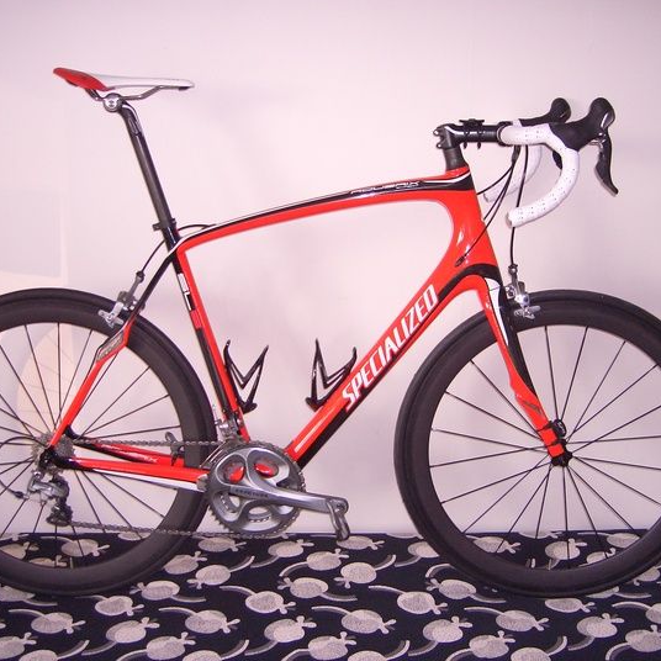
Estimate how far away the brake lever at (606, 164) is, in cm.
173.6
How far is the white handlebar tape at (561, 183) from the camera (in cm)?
181.4
